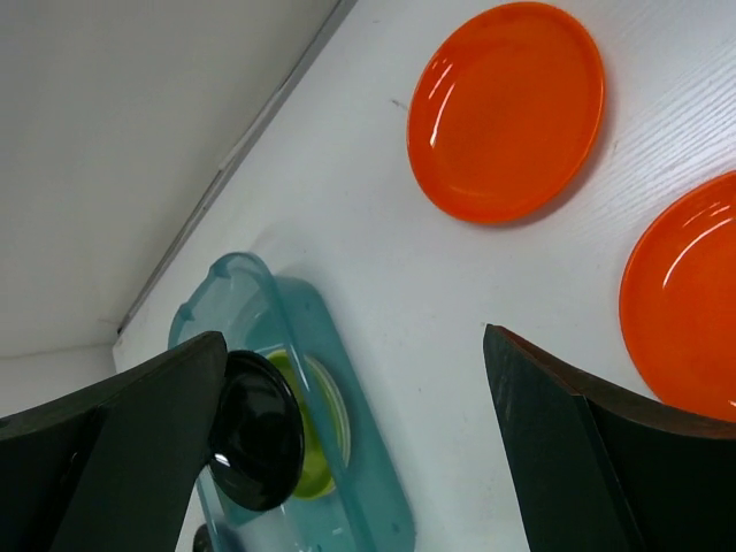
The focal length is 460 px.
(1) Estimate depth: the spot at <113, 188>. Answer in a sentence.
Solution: From where the picture was taken, the spot at <113, 188> is about 573 millimetres away.
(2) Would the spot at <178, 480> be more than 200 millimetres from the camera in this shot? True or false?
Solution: False
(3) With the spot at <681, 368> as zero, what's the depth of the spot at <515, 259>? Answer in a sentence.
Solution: Relative to the camera, the spot at <515, 259> is deeper than the spot at <681, 368> by 75 millimetres.
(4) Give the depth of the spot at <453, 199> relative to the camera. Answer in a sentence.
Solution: In this image, the depth of the spot at <453, 199> is roughly 351 millimetres.
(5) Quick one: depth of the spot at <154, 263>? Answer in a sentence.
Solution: The z-distance from the camera to the spot at <154, 263> is 772 millimetres.
